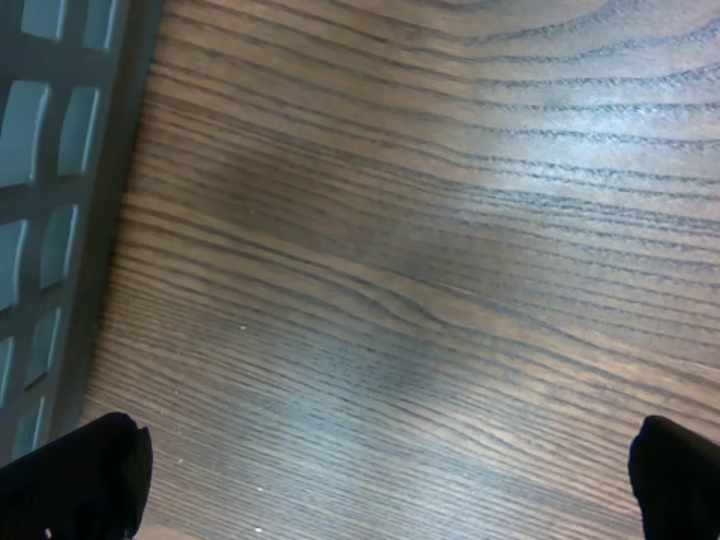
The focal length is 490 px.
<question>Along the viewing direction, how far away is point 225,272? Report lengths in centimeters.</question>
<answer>Looks like 20.4 cm.</answer>
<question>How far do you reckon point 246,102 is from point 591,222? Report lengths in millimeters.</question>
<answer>I get 137 mm.</answer>
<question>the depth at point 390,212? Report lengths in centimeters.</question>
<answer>About 18.8 cm from the camera.</answer>
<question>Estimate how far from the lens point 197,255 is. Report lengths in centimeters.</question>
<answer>The depth is 20.4 cm.</answer>
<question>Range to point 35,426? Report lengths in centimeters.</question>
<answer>It's about 17.7 cm away.</answer>
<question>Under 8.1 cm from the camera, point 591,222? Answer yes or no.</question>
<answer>no</answer>
